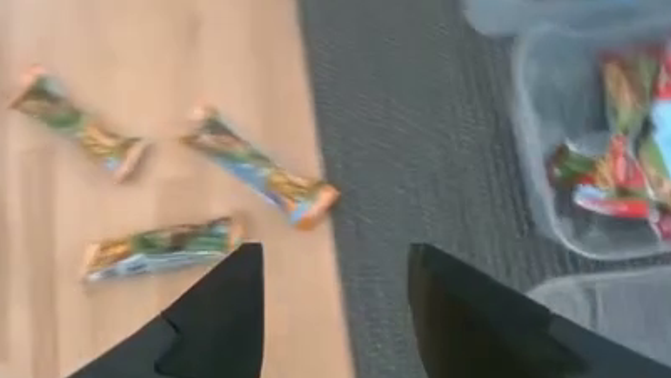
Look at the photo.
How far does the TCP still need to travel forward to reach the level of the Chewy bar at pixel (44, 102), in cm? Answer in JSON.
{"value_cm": 34.6}
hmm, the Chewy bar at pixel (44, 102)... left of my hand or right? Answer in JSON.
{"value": "left"}
